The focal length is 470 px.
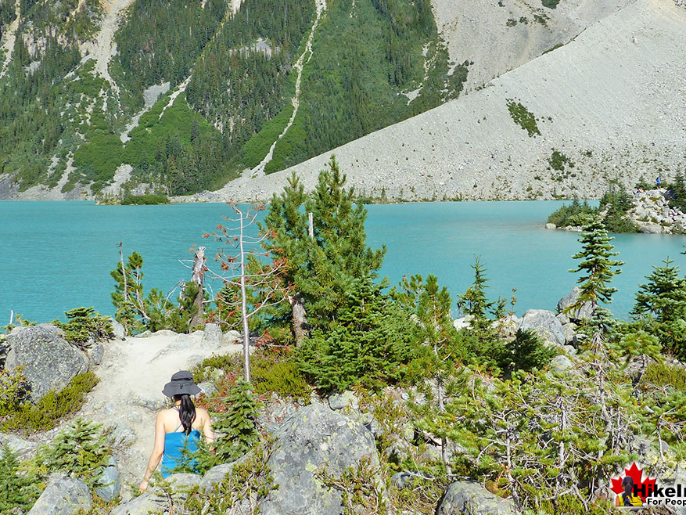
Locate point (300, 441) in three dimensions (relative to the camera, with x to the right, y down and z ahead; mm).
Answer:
(-546, 2419, 6253)

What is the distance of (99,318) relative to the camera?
56.0 feet

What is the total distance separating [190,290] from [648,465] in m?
21.4

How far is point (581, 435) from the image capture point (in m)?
5.59

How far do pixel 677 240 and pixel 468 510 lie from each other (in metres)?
52.0

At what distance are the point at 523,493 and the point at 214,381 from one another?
1097 centimetres

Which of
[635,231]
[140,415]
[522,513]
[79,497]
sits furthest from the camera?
[635,231]

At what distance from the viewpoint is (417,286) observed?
694 inches

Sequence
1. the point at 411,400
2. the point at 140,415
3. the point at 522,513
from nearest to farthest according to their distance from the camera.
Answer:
the point at 522,513
the point at 411,400
the point at 140,415

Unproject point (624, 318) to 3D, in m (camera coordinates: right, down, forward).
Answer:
(13.43, 2.93, 21.60)

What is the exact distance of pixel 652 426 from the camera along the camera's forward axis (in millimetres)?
5185

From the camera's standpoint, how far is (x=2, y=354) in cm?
1394

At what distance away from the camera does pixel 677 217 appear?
169 ft

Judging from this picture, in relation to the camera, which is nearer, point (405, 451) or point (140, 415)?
point (405, 451)

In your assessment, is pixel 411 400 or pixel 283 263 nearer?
pixel 411 400

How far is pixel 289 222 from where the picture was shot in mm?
15893

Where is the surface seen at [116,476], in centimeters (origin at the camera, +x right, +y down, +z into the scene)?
(-454, 440, 979)

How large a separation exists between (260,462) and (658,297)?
47.2ft

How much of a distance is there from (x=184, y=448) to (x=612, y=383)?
5863mm

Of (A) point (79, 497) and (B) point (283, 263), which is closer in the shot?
(A) point (79, 497)

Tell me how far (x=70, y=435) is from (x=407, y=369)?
771 centimetres

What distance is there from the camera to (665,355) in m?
14.2

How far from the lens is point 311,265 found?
602 inches
